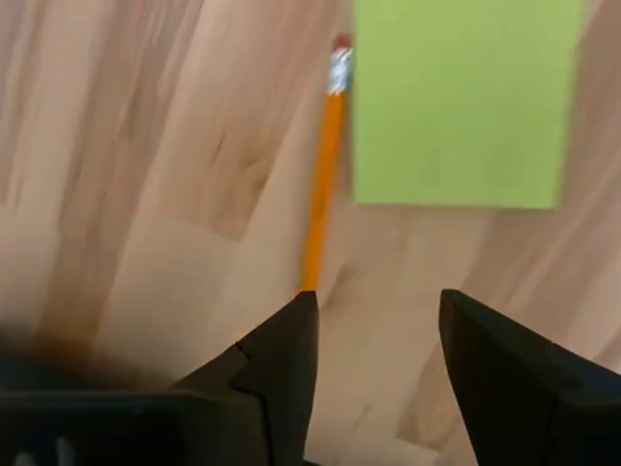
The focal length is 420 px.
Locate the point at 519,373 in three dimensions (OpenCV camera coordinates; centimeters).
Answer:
(3.4, 2.3, 6.5)

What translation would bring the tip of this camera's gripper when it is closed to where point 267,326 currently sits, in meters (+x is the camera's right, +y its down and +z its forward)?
(-0.027, -0.002, -0.024)

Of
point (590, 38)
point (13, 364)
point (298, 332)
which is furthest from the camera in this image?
point (13, 364)

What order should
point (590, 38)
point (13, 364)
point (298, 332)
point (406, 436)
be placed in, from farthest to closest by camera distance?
point (406, 436)
point (13, 364)
point (590, 38)
point (298, 332)

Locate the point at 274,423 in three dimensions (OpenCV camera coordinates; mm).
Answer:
(-5, 29, 64)

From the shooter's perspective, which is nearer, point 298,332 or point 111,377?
point 298,332

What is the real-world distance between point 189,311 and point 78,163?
0.075 meters

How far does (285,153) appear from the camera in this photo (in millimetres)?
168

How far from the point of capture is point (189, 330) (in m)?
0.192

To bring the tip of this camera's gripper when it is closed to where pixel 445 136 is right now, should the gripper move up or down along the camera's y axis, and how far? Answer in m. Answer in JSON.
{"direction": "up", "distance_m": 0.058}

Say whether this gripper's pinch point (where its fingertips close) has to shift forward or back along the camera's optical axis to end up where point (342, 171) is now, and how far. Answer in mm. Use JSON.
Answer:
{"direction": "forward", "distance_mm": 62}

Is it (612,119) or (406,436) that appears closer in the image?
(612,119)

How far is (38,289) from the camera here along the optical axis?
0.611 feet

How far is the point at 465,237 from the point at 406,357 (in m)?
0.064

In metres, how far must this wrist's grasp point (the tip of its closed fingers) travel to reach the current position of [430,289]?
0.086

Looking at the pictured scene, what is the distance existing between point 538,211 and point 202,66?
0.490 ft

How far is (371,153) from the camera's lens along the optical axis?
16.7cm

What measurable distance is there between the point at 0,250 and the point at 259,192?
0.110 m

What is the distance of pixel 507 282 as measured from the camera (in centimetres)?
18.5

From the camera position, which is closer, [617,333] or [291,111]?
[291,111]

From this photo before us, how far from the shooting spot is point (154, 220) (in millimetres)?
177

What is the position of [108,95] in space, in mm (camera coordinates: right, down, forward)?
(-76, -52, 162)

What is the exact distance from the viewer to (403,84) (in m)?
0.157

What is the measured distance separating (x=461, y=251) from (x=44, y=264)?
0.584 feet

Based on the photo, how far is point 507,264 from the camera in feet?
0.597

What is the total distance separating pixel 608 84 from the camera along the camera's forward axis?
158mm

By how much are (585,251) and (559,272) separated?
14 millimetres
